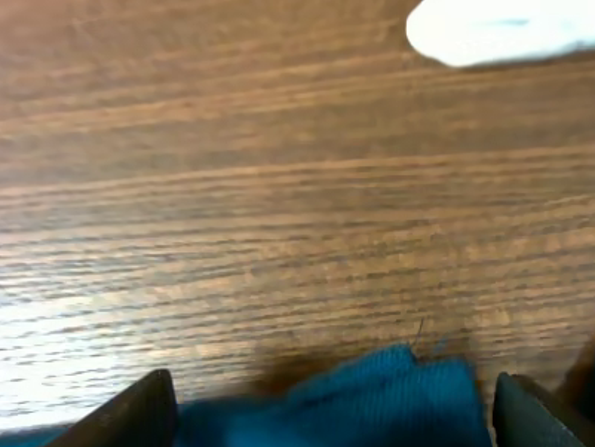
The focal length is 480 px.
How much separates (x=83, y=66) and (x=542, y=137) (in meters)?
0.127

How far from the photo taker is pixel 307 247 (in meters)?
0.119

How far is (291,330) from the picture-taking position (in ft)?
0.381

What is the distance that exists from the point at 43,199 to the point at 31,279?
0.071ft

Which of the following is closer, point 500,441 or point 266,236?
point 500,441

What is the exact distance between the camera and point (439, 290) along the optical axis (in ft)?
0.363

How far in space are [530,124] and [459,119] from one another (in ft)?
0.057

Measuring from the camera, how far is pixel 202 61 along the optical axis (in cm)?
13.5

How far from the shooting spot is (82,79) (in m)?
0.142

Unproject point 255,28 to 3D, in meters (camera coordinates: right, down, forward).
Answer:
(-0.011, -0.054, 0.134)

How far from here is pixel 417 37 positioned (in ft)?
0.388

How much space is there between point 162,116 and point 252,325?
0.062m

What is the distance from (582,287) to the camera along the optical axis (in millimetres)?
104

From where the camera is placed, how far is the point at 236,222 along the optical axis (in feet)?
0.407

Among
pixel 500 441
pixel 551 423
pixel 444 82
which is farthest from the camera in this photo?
pixel 444 82

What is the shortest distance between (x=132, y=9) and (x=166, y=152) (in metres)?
0.046

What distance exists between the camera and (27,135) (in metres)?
0.142

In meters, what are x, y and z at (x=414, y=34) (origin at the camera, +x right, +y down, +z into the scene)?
(0.030, -0.048, 0.118)

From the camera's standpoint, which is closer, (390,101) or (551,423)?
(551,423)

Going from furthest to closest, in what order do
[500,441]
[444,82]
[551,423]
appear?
[444,82]
[500,441]
[551,423]

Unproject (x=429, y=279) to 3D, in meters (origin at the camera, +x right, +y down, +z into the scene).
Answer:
(0.031, 0.013, 0.112)
